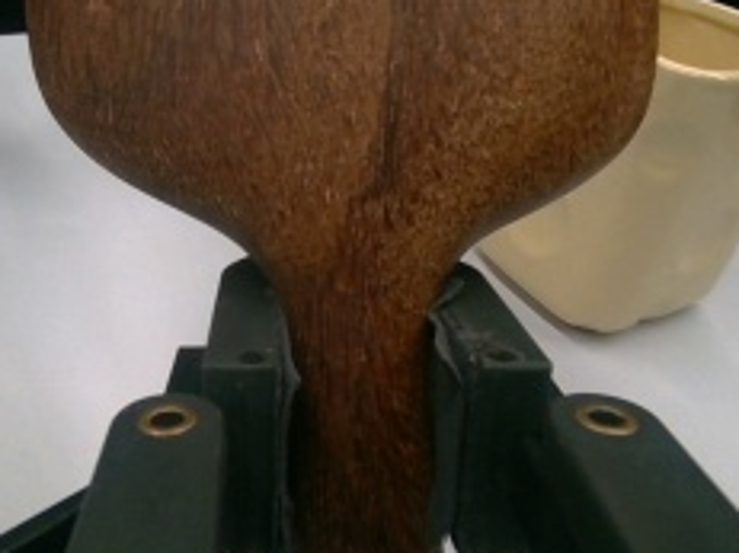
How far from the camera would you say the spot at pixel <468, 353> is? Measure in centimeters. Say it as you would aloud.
Eight centimetres
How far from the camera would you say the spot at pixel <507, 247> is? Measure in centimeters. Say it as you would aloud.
Twenty-nine centimetres
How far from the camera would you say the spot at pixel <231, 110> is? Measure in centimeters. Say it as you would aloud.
Eight centimetres
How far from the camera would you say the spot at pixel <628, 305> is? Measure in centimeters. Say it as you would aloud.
Twenty-seven centimetres
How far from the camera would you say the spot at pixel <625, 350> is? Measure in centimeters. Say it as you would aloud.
Twenty-eight centimetres
